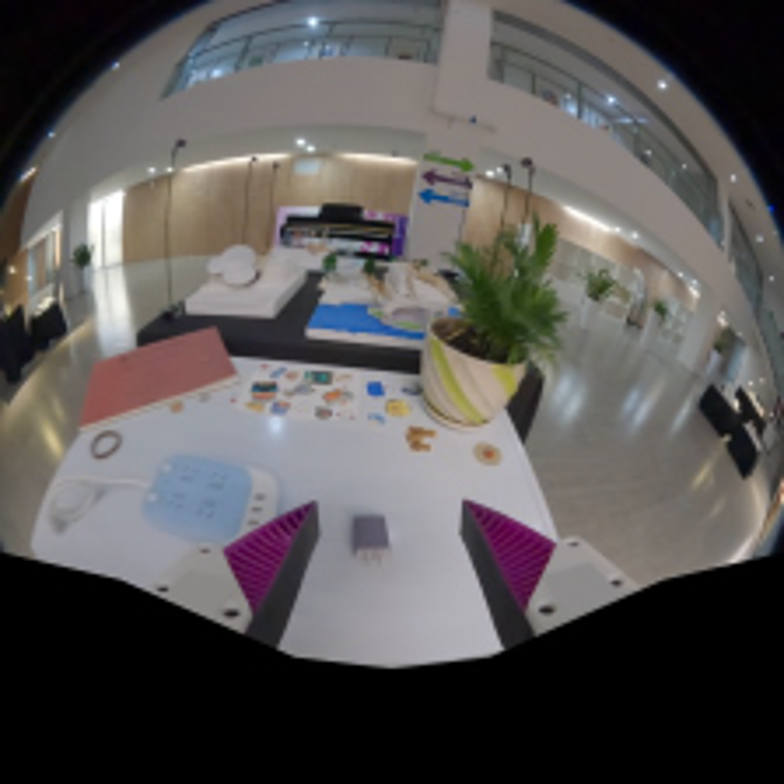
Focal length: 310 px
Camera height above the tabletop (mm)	335
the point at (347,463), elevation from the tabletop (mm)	0
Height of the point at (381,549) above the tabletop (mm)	18
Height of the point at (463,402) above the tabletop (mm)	70
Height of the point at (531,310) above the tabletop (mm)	233
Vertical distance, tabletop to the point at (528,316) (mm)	223
